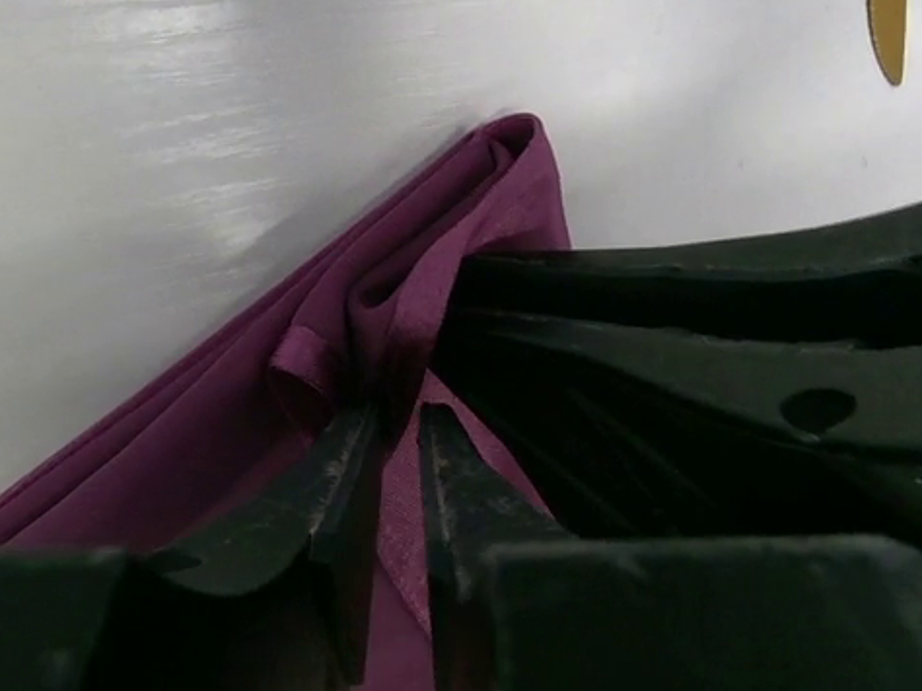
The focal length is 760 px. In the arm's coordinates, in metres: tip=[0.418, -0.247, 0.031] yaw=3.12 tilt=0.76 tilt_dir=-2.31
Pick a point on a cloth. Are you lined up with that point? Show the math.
Cloth: pixel (343, 333)
Going straight down, the gripper lands at: (399, 413)
Offset right in the picture: about -0.009 m
Offset up in the picture: about 0.017 m
Picture right, in the arm's axes = (cos(yaw), sin(yaw)) = (cos(3.12), sin(3.12)) = (-1.000, 0.022)
Picture up, in the arm's axes = (-sin(yaw), cos(yaw)) = (-0.022, -1.000)
Move = offset right * picture right + offset up * picture up = -0.009 * (-1.000, 0.022) + 0.017 * (-0.022, -1.000) = (0.009, -0.017) m
Goal = tip + move = (0.418, -0.247) + (0.009, -0.017) = (0.427, -0.264) m
Distance to move = sqrt(0.009^2 + (-0.017)^2) = 0.019 m
Lined up (within 0.02 m)? 0.019 < 0.02, so yes
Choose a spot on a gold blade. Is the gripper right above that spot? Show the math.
Gold blade: pixel (884, 18)
Going straight down, the gripper lands at: (399, 413)
Offset right in the picture: about 0.171 m
Offset up in the picture: about 0.076 m
Picture right, in the arm's axes = (cos(yaw), sin(yaw)) = (cos(3.12), sin(3.12)) = (-1.000, 0.022)
Picture up, in the arm's axes = (-sin(yaw), cos(yaw)) = (-0.022, -1.000)
Move = offset right * picture right + offset up * picture up = 0.171 * (-1.000, 0.022) + 0.076 * (-0.022, -1.000) = (-0.173, -0.072) m
Goal = tip + move = (0.418, -0.247) + (-0.173, -0.072) = (0.245, -0.319) m
Distance to move = sqrt((-0.173)^2 + (-0.072)^2) = 0.187 m
Lined up (within 0.02 m)? 0.187 >= 0.02, so no
